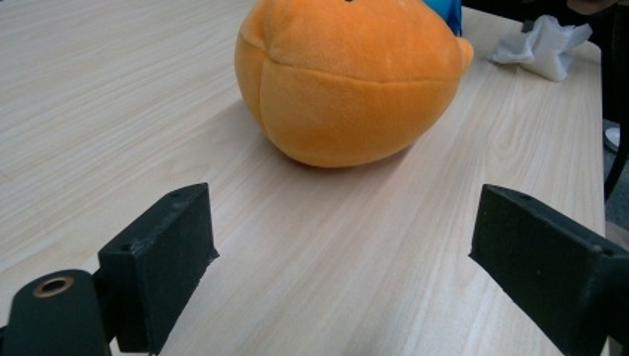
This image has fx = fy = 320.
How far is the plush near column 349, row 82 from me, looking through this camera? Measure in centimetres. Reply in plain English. Somewhere near 14.9 cm.
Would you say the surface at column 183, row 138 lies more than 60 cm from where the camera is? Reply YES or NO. NO
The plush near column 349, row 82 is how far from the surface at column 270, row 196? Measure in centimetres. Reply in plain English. Just about 8.7 cm.
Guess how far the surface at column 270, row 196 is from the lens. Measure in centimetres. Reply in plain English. I'd estimate 20.0 cm.
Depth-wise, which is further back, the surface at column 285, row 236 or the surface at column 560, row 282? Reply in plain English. The surface at column 285, row 236 is further away.
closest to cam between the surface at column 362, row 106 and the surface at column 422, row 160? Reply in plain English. The surface at column 362, row 106 is the nearer one.
